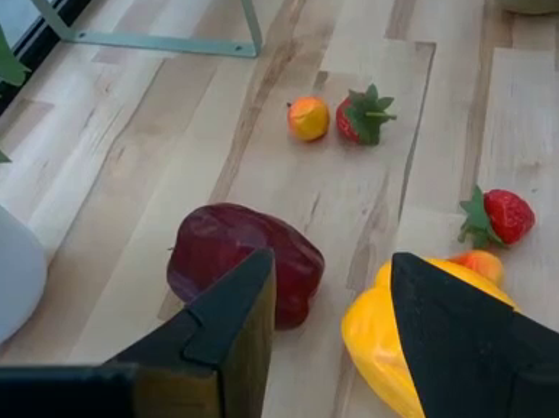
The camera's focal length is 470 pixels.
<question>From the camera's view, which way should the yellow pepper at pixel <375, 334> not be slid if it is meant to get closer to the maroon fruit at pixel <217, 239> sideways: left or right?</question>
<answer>Right.</answer>
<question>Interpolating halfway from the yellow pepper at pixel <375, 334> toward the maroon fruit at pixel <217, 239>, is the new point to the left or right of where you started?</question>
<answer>Left.</answer>
